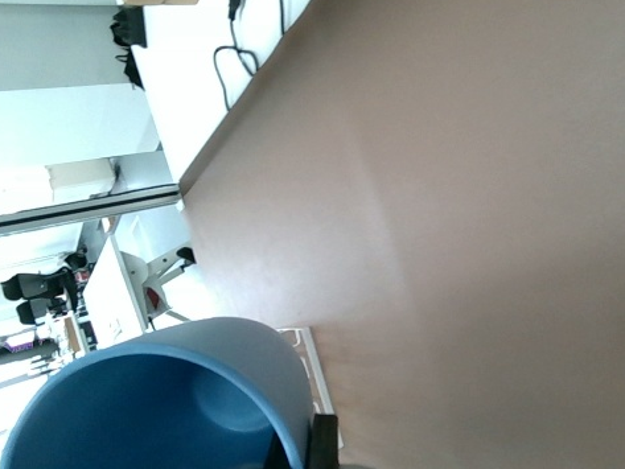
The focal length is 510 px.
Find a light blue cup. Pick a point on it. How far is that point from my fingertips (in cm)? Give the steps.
Where the fingertips would meet: pixel (311, 445), depth ~ 16.4 cm
Light blue cup: pixel (185, 403), depth ~ 20.7 cm
Ahead = object depth - fingertip depth = 20.7 - 16.4 = 4.3 cm
Right of the fingertips ~ -5.4 cm
Down from the fingertips ~ -0.1 cm
Distance = sqrt(ahead**2 + right**2 + down**2) = sqrt(4.3**2 + (-5.4)**2 + (-0.1)**2) = 6.9 cm
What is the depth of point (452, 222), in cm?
56.7
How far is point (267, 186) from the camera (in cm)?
90.2
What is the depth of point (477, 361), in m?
0.586
